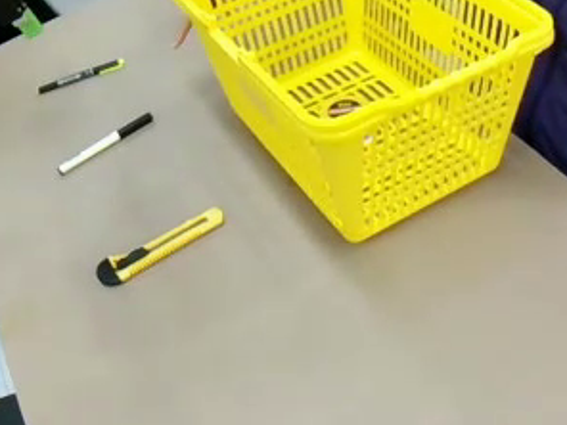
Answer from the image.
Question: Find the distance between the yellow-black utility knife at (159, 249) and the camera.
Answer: 70.8 cm

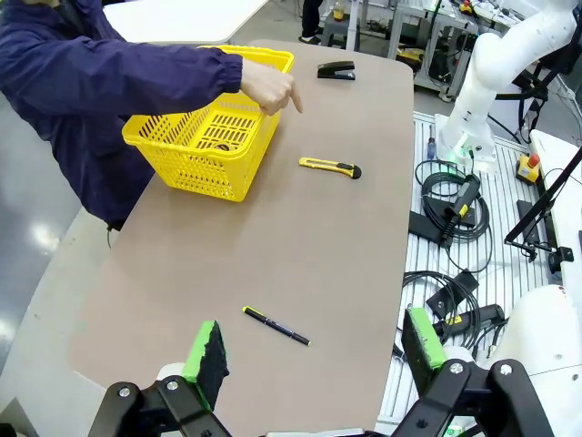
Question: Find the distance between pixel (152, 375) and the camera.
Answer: 50.5 cm

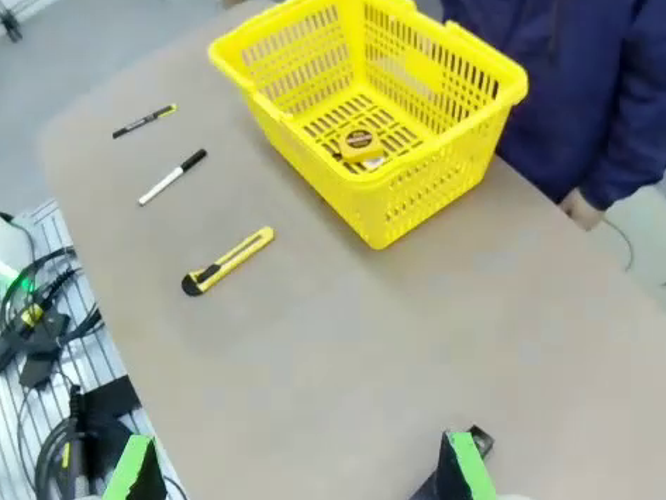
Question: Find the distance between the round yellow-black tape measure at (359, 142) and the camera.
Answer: 72.9 cm

